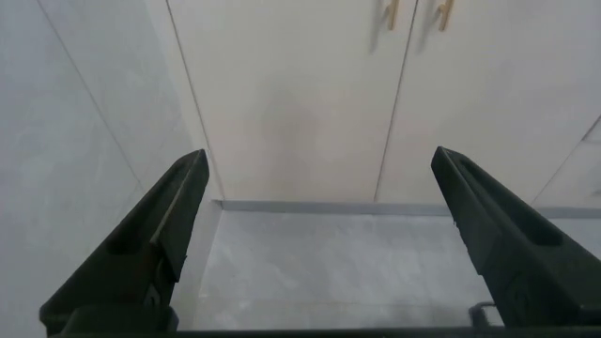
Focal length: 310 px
closer to camera (the spot at <359, 48> vs the spot at <577, 117>) = The spot at <359, 48>
the spot at <263, 156> distance from the spot at <272, 130> = 0.076 m
depth of the spot at <204, 281> = 0.780 m
the spot at <263, 156> distance to camera = 0.701 m
